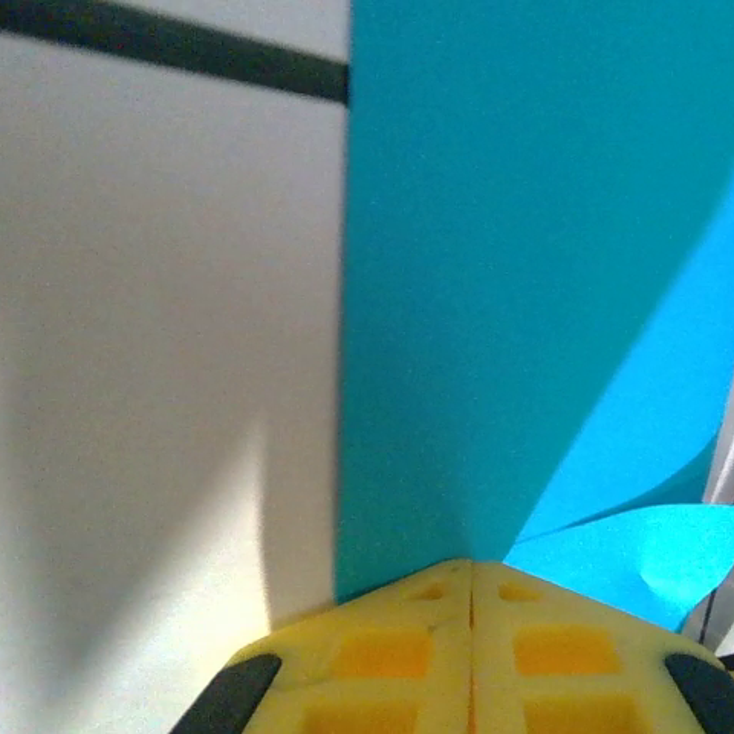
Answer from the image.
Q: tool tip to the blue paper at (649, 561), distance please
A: 5.5cm
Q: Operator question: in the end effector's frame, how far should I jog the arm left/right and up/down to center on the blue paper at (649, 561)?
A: 4.0cm to the right, 2.3cm down
